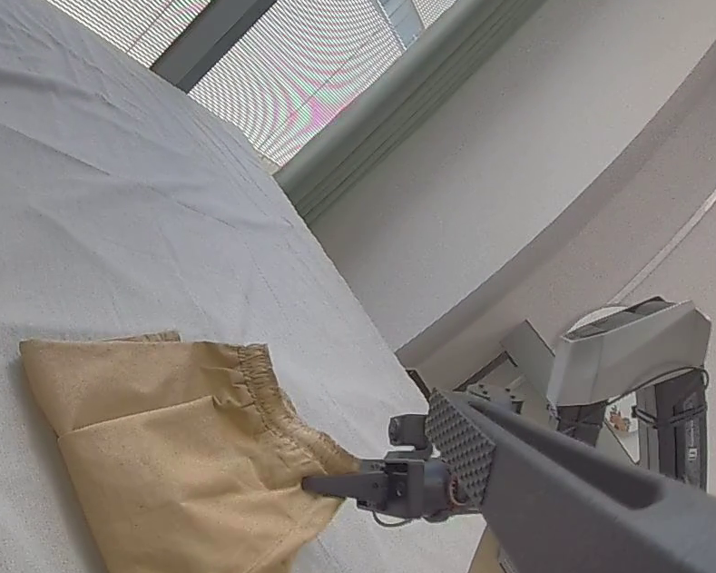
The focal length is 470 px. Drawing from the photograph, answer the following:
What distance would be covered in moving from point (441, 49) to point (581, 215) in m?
1.109

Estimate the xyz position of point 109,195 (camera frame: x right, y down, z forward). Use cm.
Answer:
(-33.1, -11.5, 56.6)

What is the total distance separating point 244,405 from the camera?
45.4 centimetres

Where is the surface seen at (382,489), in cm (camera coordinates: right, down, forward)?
(2.9, 18.3, 43.7)

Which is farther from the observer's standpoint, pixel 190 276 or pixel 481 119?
pixel 481 119

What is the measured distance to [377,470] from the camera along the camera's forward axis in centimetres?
44.4

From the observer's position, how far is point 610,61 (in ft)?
6.721

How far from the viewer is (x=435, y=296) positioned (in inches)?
87.91

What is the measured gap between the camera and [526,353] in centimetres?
236.4

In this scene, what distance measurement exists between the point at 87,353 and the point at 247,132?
1.627 meters

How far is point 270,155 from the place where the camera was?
6.532 ft

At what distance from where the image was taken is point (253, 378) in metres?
0.474

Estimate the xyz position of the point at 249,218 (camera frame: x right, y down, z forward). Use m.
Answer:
(-0.244, -0.152, 1.053)

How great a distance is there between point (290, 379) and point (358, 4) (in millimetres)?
1513

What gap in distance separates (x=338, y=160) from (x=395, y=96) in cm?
38.0

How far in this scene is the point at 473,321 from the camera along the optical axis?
2710mm

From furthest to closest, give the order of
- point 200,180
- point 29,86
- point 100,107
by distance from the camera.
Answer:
1. point 200,180
2. point 100,107
3. point 29,86

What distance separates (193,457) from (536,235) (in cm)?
202.0

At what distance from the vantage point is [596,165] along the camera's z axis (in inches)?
81.28

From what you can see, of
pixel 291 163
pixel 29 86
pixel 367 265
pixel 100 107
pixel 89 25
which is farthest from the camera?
pixel 367 265

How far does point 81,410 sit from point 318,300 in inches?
31.34

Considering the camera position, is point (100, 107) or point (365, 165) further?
point (365, 165)
